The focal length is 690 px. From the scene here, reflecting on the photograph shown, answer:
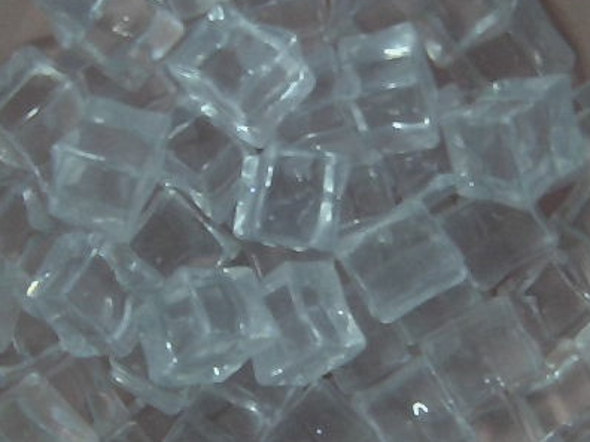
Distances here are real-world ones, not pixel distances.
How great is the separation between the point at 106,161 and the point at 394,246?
69 mm

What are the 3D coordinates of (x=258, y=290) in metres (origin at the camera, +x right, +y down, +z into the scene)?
(-0.008, 0.016, 0.160)

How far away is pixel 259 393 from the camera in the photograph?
0.538 feet

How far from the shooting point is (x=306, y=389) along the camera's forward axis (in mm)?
163

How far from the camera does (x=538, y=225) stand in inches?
6.37

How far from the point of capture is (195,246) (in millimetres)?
161

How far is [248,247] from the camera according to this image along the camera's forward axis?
0.529 ft

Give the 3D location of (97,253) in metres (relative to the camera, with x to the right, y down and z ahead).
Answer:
(-0.045, 0.007, 0.156)

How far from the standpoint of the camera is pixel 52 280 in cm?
15.3

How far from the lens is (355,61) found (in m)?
0.161

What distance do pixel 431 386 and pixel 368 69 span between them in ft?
0.252

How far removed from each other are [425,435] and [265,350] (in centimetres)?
4.6

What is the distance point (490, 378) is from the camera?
0.546 ft

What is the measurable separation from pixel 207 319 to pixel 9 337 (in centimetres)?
4.3

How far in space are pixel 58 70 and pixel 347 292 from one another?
83 mm

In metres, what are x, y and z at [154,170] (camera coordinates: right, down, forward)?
(-0.032, -0.012, 0.158)

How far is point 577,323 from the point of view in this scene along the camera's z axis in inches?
6.61

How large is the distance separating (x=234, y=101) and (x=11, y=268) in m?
0.062
